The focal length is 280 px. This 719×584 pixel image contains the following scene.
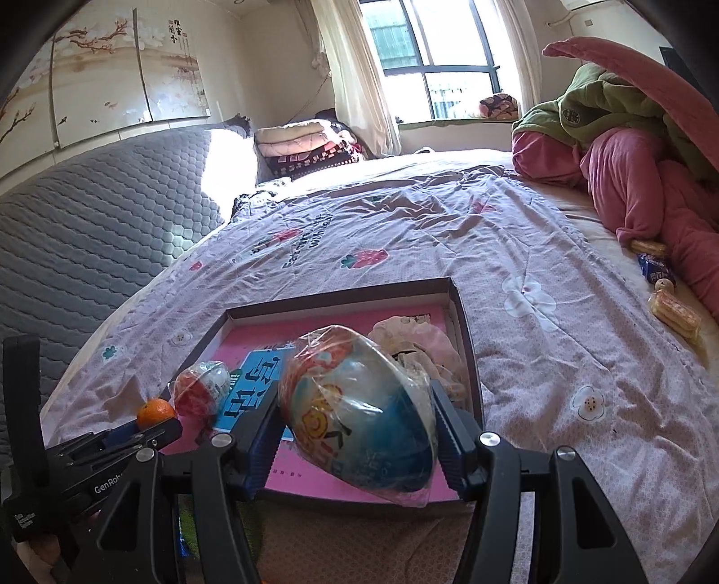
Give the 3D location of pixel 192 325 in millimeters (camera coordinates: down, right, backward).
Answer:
(16, -263, -387)

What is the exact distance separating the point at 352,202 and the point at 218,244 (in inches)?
15.58

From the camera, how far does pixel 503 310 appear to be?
26.1 cm

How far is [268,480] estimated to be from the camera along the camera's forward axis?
17.0 centimetres

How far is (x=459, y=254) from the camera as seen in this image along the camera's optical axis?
38.2cm

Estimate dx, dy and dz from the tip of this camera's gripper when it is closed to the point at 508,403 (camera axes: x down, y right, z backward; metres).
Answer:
(0.030, 0.112, -0.047)

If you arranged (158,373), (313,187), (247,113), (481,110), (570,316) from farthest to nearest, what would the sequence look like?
(481,110), (247,113), (313,187), (158,373), (570,316)

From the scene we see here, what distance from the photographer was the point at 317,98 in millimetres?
2004

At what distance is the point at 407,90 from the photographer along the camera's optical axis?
240.3cm

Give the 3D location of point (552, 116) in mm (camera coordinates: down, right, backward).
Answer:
(-616, 609, -521)

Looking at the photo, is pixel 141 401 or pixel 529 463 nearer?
pixel 529 463

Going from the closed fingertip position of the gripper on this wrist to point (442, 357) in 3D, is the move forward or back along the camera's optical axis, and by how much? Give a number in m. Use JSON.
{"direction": "forward", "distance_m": 0.062}

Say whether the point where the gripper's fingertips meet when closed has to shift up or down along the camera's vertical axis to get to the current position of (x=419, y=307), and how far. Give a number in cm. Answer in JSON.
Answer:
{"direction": "up", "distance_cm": 4.4}

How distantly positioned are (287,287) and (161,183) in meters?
0.899

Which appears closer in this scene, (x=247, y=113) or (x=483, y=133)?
(x=247, y=113)

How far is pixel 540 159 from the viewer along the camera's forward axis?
0.575 metres

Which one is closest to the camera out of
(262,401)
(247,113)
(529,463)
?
(529,463)

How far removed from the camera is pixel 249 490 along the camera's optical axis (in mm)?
62

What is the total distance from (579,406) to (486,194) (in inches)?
21.09

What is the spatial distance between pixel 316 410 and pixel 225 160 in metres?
1.583

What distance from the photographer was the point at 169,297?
51.7 centimetres

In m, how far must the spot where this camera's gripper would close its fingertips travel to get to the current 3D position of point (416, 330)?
0.089

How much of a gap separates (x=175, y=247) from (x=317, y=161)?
47.02 inches

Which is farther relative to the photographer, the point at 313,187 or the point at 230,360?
the point at 313,187

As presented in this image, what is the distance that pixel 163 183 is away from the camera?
81.0 centimetres

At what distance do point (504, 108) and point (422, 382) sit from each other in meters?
3.060

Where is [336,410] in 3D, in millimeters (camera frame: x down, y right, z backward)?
(27, -6, -75)
